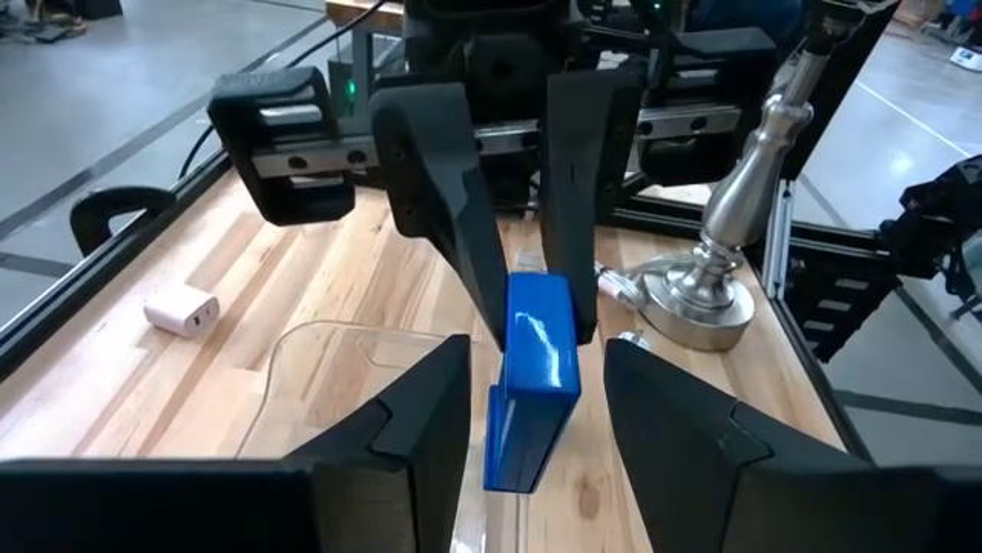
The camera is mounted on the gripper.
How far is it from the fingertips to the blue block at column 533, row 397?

0.007m.

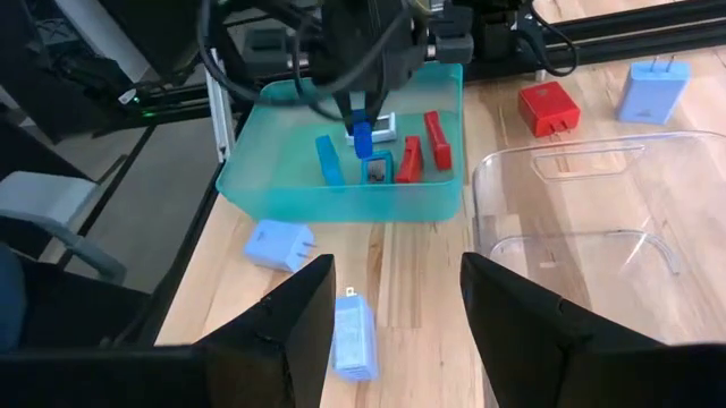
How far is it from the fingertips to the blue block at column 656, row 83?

0.382m.

